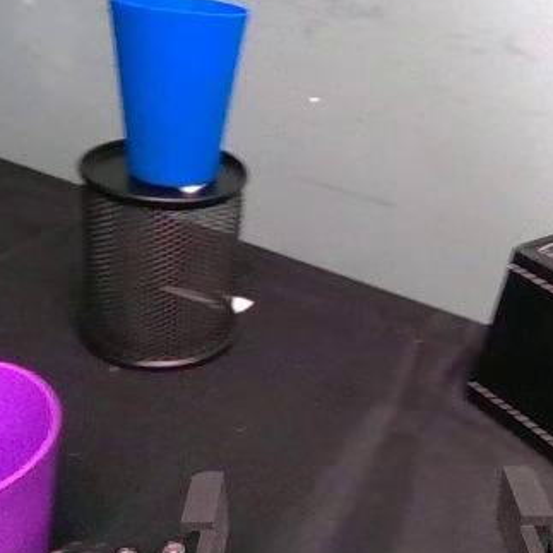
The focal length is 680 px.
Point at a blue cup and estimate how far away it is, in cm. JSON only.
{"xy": [175, 41], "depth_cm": 28.5}
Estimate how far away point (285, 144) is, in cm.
76.8
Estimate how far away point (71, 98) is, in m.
0.883
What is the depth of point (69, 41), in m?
0.848
